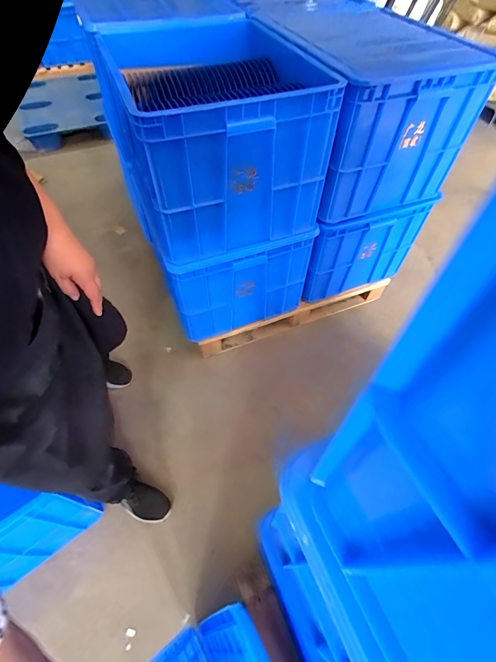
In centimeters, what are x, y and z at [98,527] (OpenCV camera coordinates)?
(-47.1, 61.8, 105.4)

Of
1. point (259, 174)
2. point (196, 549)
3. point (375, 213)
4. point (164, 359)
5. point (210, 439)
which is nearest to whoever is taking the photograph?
point (259, 174)

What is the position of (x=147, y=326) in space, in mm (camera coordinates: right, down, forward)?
(-439, -20, 1463)

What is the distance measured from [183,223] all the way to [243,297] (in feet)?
1.25

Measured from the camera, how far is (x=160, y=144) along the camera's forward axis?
0.70m

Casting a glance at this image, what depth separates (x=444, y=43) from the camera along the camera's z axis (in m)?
0.94

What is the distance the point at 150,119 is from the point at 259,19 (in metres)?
0.71

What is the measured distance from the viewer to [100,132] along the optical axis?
234.5 cm

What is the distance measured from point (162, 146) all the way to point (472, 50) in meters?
0.88

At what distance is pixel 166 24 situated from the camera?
114.0 cm

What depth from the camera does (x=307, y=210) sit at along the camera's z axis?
99.8 cm

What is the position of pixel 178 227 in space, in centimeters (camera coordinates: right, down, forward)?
(-18.2, -27.1, 87.8)

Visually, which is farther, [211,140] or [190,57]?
[190,57]

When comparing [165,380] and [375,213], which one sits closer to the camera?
[375,213]

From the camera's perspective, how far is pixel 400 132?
0.92 metres

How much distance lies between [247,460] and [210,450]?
14.1 centimetres

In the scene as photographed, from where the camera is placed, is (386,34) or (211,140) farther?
(386,34)

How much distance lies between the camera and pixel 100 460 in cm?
77.7

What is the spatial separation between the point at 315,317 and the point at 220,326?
473mm

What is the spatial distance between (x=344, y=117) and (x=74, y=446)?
0.97 m

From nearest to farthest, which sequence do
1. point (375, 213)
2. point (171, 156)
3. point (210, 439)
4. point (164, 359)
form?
point (171, 156)
point (375, 213)
point (210, 439)
point (164, 359)

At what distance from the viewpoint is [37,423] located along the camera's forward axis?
560mm

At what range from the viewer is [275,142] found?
0.80 m
